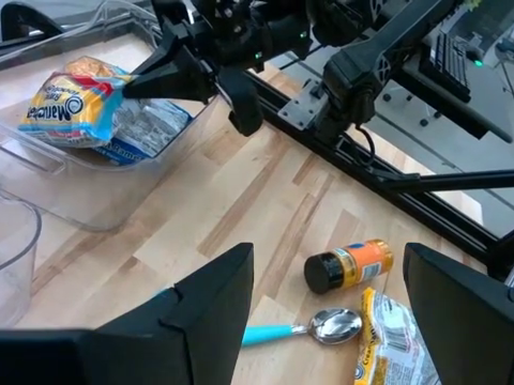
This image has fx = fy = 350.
### The yellow snack bag near <394, 362>, left or right of the fingertips, and how much (centimetres)? Just the number. Count left as positive.
-8.0

### Side of the orange spice bottle near <338, 267> with respect to the end effector: left or right?
right

### In this picture, how far from the camera is the yellow snack bag near <394, 362> (centimetres)? Just the number.
33.4

### lateral/vertical alignment correction for the spoon near <334, 326>
(Unit: centimetres) Just the number. Use signs: + is left and down.
-2.5, +19.9

### Please tell me the depth of the spoon near <334, 326> as seen from the camera. (Unit: centimetres) Just the number.
36.5

### Along the approach vector, what's the offset from the TCP to the orange spice bottle near <338, 267> (centimetres)? Just the number.
23.9

